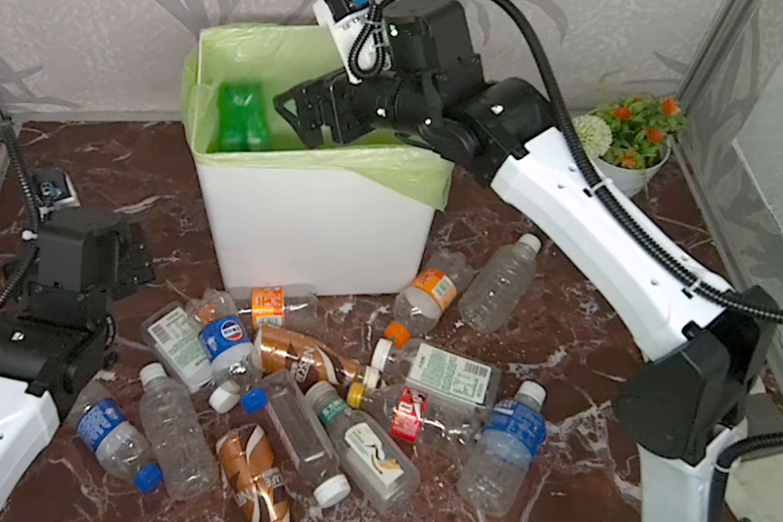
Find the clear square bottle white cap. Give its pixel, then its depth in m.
(304, 431), 0.816 m
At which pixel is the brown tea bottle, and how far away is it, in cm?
(278, 346), 89.8 cm
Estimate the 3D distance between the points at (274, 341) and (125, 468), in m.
0.23
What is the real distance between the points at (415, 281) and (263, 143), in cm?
28.9
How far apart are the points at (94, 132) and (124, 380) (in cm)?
47.7
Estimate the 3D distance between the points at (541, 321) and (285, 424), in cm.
39.3
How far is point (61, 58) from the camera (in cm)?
118.7
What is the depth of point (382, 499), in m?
0.80
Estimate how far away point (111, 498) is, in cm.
84.0
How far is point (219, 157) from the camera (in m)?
0.76
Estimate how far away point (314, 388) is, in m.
0.89
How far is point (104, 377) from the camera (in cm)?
93.7
